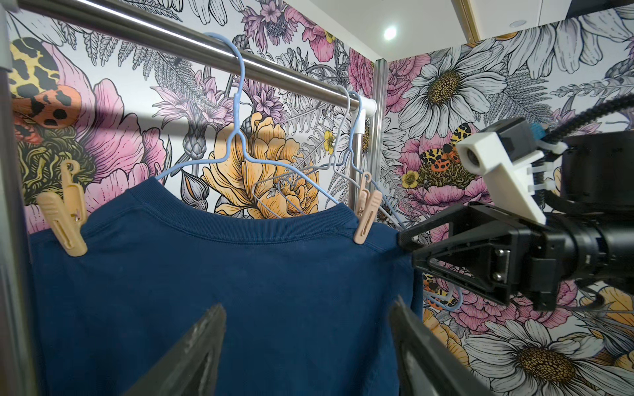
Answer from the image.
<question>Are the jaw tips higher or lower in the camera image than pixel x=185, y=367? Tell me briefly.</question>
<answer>The jaw tips are higher in the camera image.</answer>
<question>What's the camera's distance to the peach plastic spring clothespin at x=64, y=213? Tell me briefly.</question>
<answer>18.0 cm, roughly.</answer>
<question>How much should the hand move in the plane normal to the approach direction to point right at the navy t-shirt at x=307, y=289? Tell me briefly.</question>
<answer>It's 0.3 cm left and 9.7 cm down.</answer>
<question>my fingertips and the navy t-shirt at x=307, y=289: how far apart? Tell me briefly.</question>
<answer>13.7 cm, roughly.</answer>
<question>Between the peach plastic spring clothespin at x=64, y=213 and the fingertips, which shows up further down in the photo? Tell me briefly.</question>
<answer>The fingertips are further down in the photo.</answer>
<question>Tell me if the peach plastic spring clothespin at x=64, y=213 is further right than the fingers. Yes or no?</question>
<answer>no</answer>
